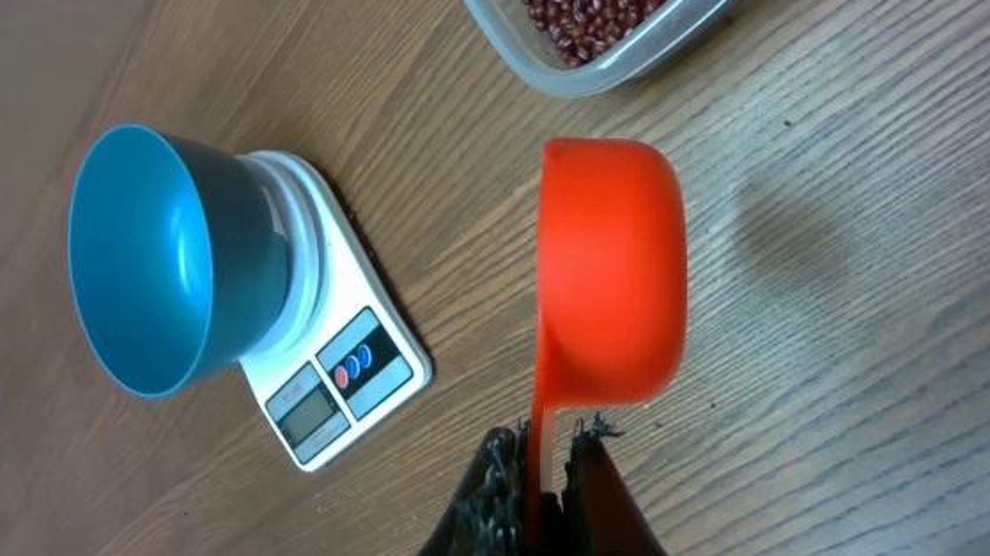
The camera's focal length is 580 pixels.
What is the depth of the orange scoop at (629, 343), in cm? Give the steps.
Real span ≈ 2.5 cm
Edges: (538, 339), (683, 346)
Apparent span = √((683 − 538)² + (346 − 339)²) = 145 px
Distance from the camera = focal length × real span / apparent span = 580 × 2.5 / 145 = 10.0 cm
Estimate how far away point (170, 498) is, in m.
0.538
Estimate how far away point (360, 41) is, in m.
0.388
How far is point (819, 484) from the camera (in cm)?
26.5
